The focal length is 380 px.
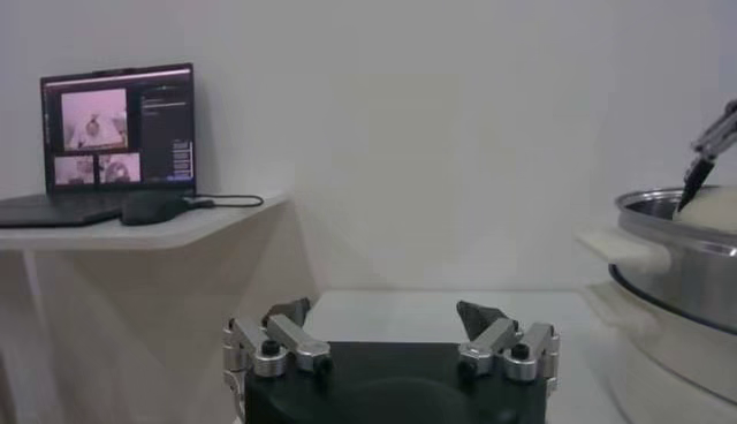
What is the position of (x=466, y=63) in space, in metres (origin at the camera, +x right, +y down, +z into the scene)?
(0.172, -0.265, 0.671)

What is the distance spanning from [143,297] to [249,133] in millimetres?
459

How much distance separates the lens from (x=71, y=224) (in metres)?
0.492

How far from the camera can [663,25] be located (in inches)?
24.25

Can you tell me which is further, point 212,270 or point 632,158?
point 212,270

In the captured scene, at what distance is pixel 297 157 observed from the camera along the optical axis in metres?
0.747

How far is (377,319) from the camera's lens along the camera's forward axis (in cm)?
64.1

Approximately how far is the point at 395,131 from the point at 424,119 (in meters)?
0.057

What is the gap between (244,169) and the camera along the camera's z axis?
0.769 meters

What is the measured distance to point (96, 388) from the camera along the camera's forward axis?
3.026 feet

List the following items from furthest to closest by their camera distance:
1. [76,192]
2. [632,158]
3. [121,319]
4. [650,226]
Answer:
[121,319] > [76,192] > [632,158] > [650,226]

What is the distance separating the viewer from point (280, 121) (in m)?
0.741

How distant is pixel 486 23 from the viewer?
2.149 ft

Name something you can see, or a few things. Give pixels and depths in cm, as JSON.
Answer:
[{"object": "laptop", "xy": [115, 127], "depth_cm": 75.2}]

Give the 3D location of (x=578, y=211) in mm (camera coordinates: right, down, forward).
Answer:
(378, -4, 682)

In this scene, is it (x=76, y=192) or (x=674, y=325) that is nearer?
(x=674, y=325)

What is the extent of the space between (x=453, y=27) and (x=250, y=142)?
17.25 inches

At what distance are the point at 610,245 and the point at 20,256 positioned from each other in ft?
3.827
